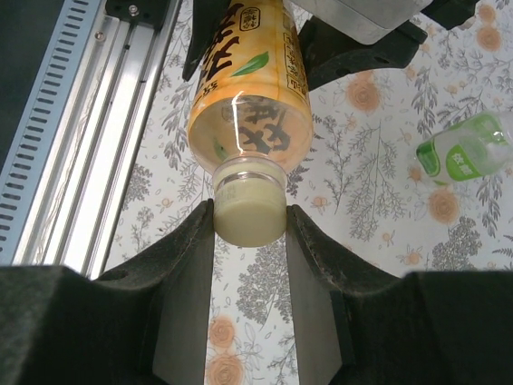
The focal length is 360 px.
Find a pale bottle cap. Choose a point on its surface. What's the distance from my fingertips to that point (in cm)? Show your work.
Where the fingertips would meet: at (251, 211), depth: about 14.9 cm
Pale bottle cap: at (251, 212), depth: about 13.7 cm
Forward = object depth - fingertip depth = 13.7 - 14.9 = -1.2 cm
Right of the fingertips: about 0.0 cm
Down from the fingertips: about -0.1 cm
Straight-line distance = sqrt(forward^2 + right^2 + down^2) = sqrt((-1.2)^2 + 0.0^2 + (-0.1)^2) = 1.2 cm
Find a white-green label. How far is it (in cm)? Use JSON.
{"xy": [476, 146], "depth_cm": 34.6}
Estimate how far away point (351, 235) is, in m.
0.423
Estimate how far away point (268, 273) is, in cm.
40.0
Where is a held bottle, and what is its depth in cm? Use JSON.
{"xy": [252, 126], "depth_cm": 15.5}
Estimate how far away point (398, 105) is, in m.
0.467
